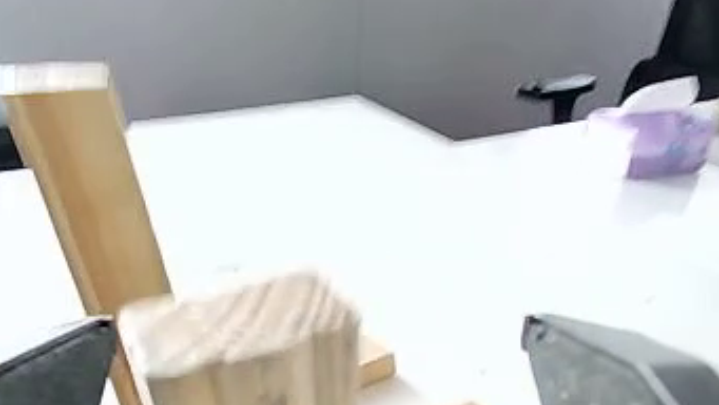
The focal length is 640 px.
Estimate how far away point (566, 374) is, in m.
0.089
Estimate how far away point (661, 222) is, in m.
0.677
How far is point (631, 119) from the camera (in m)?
0.779
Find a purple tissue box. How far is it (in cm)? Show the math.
Location: (654, 144)
Edges: (650, 178), (652, 113)
Apparent size = sqrt((652 - 650)**2 + (178 - 113)**2) = 65 px
True size ~ 7.8 cm
Distance = focal length * true size / apparent size = 640 * 7.8 / 65 = 76.8 cm
